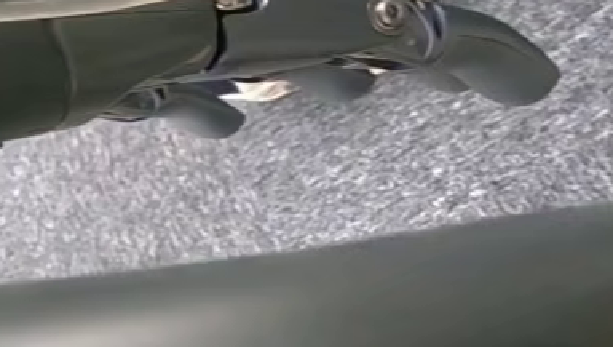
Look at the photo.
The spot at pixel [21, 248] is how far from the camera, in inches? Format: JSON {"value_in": 33.2}
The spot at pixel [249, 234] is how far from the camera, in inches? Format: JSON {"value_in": 26.7}
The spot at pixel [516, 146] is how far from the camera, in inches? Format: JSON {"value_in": 21.6}
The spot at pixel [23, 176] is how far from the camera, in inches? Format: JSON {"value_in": 33.2}
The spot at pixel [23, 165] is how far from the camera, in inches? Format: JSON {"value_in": 33.2}
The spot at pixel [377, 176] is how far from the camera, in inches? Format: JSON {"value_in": 24.2}
